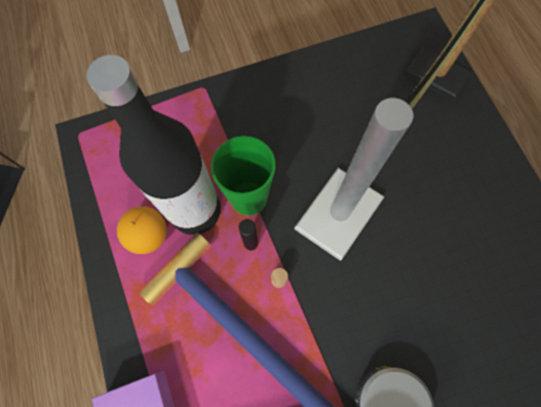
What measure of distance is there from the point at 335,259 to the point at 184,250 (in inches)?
8.18

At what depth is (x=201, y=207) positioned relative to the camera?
1.477 ft

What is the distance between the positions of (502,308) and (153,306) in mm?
464

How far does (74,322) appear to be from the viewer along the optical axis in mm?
1322

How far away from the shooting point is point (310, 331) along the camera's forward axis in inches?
19.13

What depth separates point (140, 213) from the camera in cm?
48.2

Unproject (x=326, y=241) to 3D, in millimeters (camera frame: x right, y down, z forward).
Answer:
(77, 52, 513)

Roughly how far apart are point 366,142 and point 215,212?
0.814 ft

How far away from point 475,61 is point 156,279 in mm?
1735

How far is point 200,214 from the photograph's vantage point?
465 millimetres

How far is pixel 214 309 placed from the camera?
0.471 meters

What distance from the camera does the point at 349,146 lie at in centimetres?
57.7

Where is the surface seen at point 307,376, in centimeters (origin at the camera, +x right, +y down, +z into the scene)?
(4.7, 22.1, 46.8)

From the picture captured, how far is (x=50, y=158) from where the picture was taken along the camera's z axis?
1.541m
